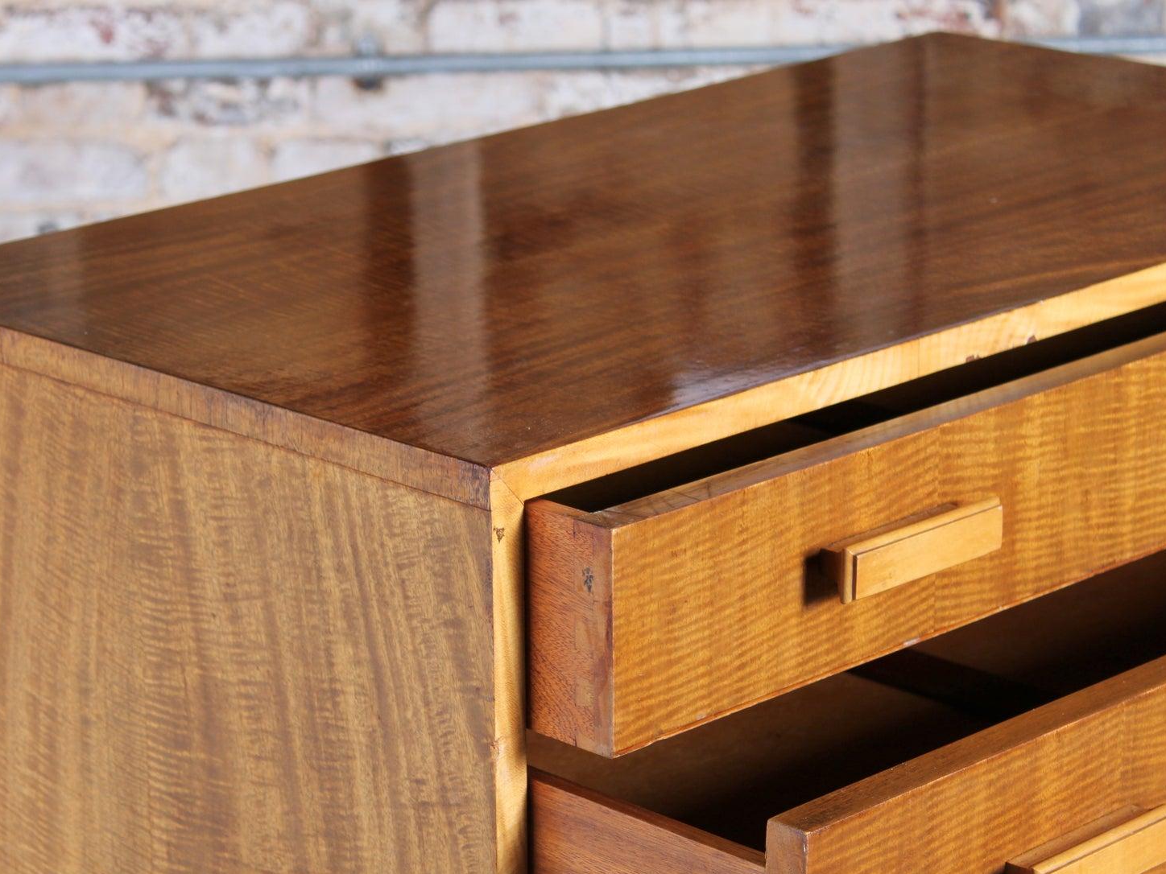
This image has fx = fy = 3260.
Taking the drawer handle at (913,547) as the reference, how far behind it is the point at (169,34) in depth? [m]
1.03
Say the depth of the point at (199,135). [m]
2.89
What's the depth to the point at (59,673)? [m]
1.92
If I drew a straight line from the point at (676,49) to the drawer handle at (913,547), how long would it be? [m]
1.17
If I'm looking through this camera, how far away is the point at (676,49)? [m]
2.92
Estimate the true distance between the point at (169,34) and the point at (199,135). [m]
0.09
